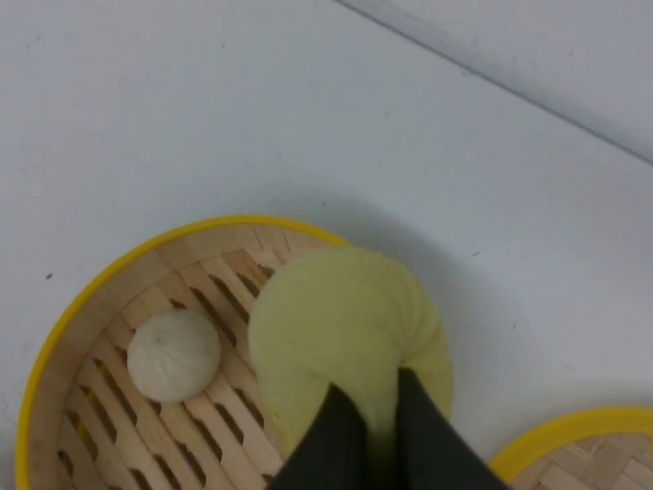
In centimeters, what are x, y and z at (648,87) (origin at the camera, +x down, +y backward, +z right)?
(-10.2, -39.7, 20.9)

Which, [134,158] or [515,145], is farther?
[134,158]

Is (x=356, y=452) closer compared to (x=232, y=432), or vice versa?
(x=356, y=452)

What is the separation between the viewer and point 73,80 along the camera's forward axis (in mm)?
558

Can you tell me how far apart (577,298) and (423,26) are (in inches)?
9.99

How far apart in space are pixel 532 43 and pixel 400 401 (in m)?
0.401

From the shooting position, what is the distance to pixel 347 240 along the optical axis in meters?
0.441

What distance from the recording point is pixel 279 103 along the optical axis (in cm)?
51.2

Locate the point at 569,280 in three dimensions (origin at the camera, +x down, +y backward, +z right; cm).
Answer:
(2.3, -40.1, 16.0)

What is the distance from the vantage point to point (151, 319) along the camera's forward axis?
36.7cm

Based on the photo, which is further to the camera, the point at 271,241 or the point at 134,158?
the point at 134,158

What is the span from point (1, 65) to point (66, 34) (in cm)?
6.5

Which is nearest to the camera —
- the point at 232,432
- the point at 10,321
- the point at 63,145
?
the point at 232,432

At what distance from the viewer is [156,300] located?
40.5 cm

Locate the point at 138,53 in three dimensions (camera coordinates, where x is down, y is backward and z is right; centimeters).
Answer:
(-17.1, -56.4, -16.8)

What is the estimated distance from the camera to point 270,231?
1.266 feet

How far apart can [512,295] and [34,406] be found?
294mm

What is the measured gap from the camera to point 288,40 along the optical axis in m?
0.547

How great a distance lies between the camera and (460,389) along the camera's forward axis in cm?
37.7

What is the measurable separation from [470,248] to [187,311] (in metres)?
0.193

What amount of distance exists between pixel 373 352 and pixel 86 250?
412mm

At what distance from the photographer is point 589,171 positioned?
0.439 meters

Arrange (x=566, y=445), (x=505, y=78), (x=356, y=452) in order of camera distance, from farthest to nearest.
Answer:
(x=505, y=78) > (x=566, y=445) > (x=356, y=452)
